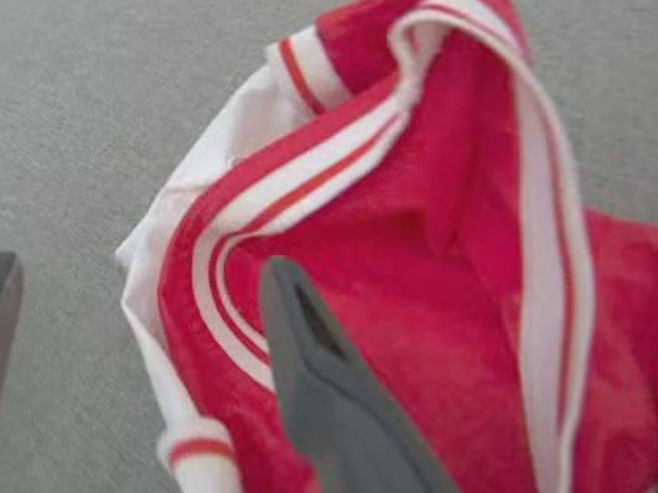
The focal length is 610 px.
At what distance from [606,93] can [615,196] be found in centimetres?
4.8

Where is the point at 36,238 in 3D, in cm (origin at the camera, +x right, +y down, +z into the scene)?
(-13.8, -0.2, 27.2)

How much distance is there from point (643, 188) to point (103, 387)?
208mm

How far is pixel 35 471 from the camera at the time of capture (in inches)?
8.96

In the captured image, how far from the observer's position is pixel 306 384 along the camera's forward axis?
0.09m

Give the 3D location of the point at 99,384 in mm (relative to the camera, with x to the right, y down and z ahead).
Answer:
(-91, 58, 240)

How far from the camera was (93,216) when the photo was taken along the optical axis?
0.893 feet

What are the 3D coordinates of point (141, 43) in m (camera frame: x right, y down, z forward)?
(-0.103, -0.115, 0.327)

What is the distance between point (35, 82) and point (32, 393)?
0.19 m

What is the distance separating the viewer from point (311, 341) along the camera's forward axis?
0.302ft

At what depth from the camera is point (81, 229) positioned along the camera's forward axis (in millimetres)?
270

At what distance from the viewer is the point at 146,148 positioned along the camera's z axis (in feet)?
0.94

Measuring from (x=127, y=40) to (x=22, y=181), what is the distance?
0.11 metres

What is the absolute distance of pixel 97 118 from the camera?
30.3cm

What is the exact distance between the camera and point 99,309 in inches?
9.90

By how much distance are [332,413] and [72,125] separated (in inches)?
10.67

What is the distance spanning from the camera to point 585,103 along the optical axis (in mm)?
264
